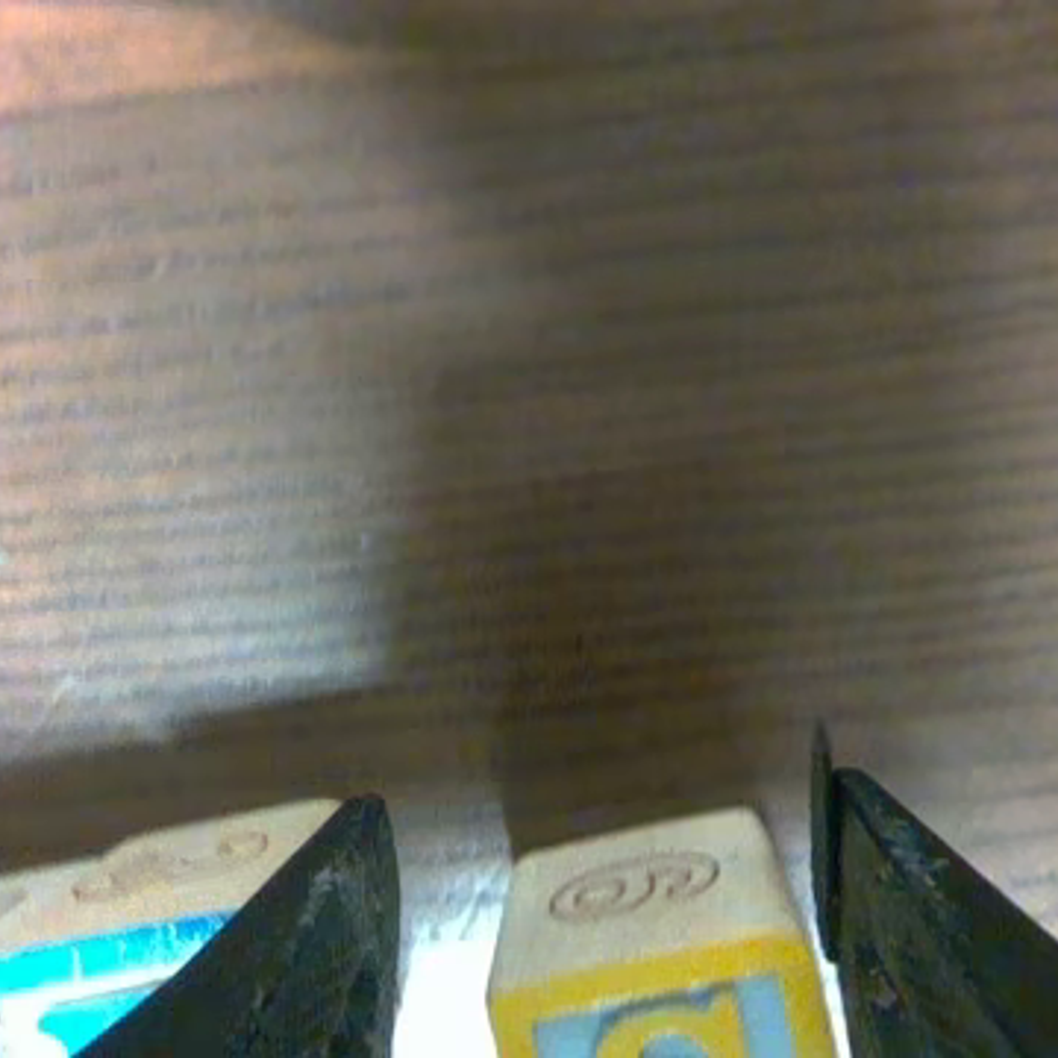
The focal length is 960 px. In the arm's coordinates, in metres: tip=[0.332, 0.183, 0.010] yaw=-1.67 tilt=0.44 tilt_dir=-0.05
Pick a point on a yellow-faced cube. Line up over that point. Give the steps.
Yellow-faced cube: pixel (650, 956)
Spot straight below the gripper: (585, 873)
Error right in the image: about 0.006 m
Error up in the image: about -0.001 m
Image right, in the arm's axes = (cos(yaw), sin(yaw)) = (cos(-1.67), sin(-1.67)) = (-0.099, -0.995)
Image up, in the arm's axes = (-sin(yaw), cos(yaw)) = (0.995, -0.099)
Move = error right * image right + error up * image up = 0.006 * (-0.099, -0.995) + (-0.001) * (0.995, -0.099) = (-0.002, -0.006) m
Goal = tip + move = (0.332, 0.183) + (-0.002, -0.006) = (0.330, 0.177) m
Distance to move = sqrt((-0.002)^2 + (-0.006)^2) = 0.006 m
Already lined up (within 0.02 m)? 0.006 < 0.02, so yes
